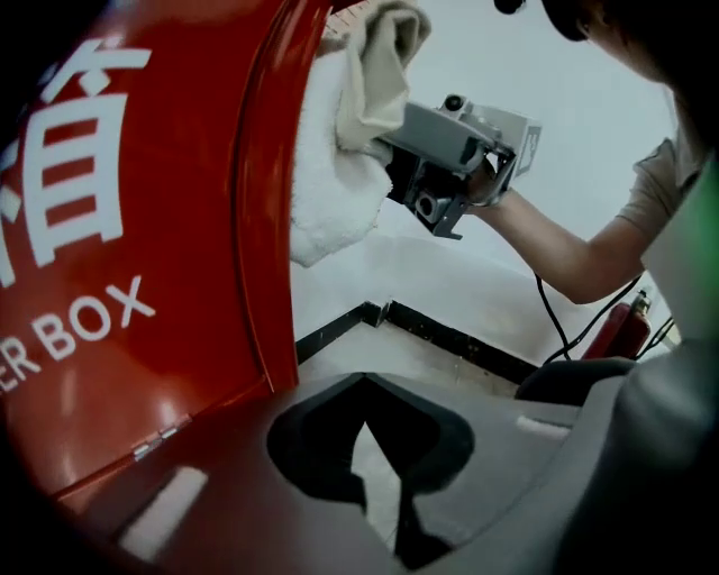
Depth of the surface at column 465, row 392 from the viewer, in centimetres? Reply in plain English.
The depth at the surface at column 465, row 392 is 40.7 centimeters.
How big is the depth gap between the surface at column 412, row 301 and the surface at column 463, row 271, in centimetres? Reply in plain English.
The camera's distance to the surface at column 412, row 301 is greater than its distance to the surface at column 463, row 271 by 11.9 centimeters.
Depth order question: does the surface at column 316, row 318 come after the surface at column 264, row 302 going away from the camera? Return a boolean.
true
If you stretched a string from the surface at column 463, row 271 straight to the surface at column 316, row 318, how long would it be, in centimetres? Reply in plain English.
The surface at column 463, row 271 and the surface at column 316, row 318 sit about 45.4 centimeters from each other.
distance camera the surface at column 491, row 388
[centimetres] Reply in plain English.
The depth of the surface at column 491, row 388 is 41.7 centimeters.
